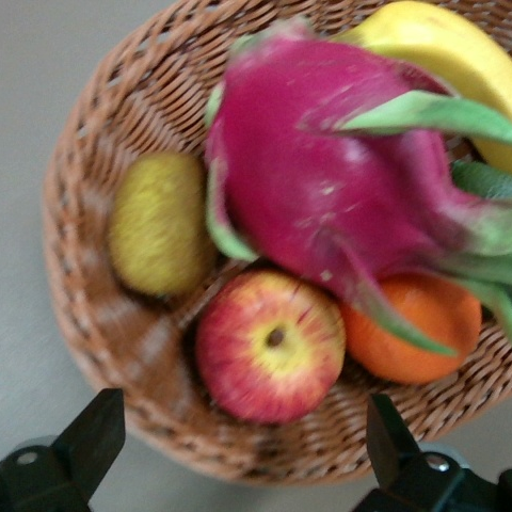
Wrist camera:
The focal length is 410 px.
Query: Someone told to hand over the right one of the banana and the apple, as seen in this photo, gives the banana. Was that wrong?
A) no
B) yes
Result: A
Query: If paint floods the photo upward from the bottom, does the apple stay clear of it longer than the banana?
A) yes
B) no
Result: B
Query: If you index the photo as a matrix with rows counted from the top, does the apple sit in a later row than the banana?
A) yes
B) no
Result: A
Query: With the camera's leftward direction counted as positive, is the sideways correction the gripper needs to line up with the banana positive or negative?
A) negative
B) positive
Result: A
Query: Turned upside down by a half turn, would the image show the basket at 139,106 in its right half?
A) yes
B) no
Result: A
